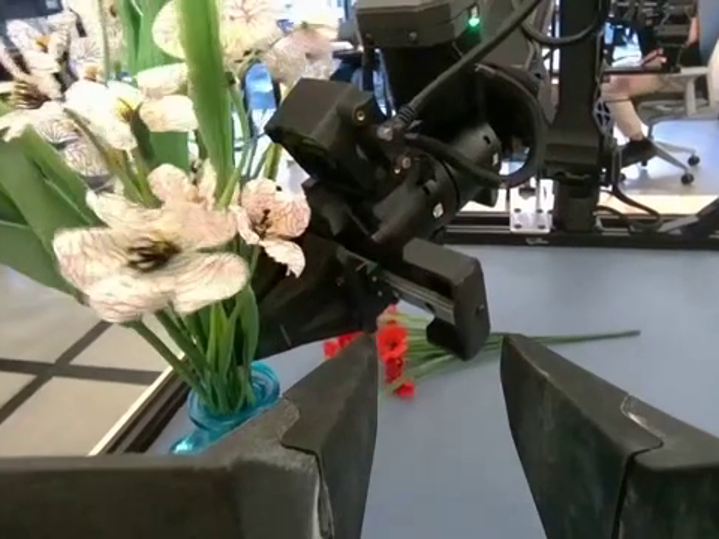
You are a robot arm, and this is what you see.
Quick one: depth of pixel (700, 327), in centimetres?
About 44.7 centimetres.
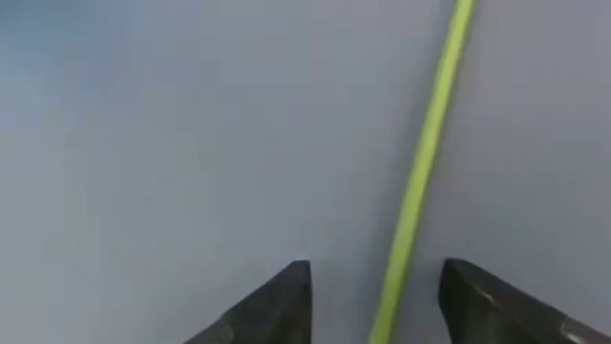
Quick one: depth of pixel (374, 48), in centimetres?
About 11.2 centimetres.
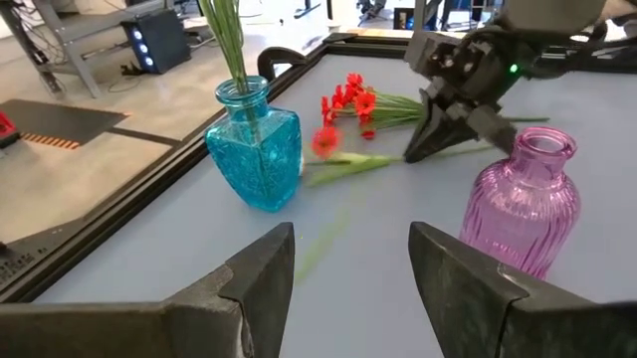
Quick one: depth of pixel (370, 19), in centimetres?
About 346.4 centimetres.
